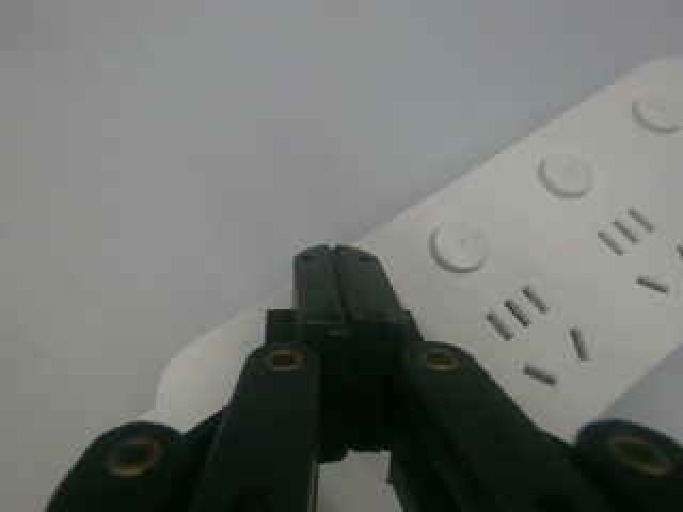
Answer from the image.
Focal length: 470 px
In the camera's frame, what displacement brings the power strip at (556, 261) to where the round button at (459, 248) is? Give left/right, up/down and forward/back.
Left 2.5 centimeters / up 0.3 centimeters / forward 0.0 centimeters
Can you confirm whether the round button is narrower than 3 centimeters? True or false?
True
